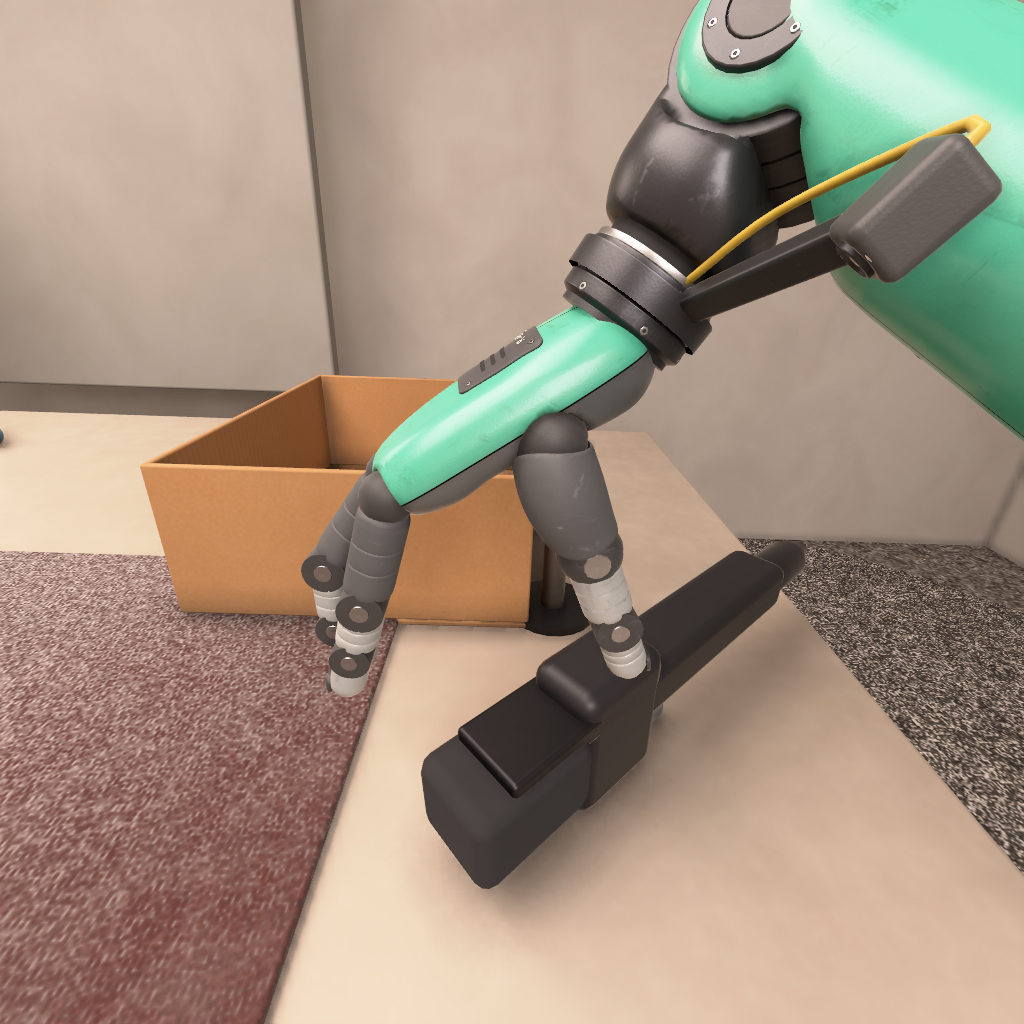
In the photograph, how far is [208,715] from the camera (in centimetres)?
45.7

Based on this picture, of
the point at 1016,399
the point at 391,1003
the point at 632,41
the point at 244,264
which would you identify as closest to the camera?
the point at 1016,399

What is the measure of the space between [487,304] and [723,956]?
6.648 ft

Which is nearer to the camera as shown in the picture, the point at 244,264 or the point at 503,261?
the point at 244,264

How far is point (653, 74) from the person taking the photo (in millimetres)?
1711

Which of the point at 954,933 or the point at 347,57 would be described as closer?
the point at 954,933

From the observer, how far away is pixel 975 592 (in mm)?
2062

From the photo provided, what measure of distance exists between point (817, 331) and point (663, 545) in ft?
5.79

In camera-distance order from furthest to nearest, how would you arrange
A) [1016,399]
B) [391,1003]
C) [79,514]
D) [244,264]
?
[244,264]
[79,514]
[391,1003]
[1016,399]

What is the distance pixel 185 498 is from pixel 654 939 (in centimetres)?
55.1

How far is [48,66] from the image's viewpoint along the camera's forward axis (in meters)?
1.33

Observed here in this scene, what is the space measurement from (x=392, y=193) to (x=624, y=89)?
2.835 feet

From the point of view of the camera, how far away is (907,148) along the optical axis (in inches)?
5.01

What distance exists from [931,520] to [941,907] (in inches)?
104.37

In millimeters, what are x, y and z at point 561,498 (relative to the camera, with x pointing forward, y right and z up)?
(199, 19, 5)

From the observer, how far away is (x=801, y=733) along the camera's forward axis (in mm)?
470

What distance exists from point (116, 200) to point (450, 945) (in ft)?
6.39

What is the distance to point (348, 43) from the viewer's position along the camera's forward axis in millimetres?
1681

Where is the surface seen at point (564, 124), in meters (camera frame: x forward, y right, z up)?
(1.769, 0.181, 1.335)

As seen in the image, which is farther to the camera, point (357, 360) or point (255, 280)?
point (357, 360)

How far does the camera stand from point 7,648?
527 millimetres

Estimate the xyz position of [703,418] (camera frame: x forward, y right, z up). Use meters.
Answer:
(2.195, 0.819, 0.400)

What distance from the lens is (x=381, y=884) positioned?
34.3 centimetres
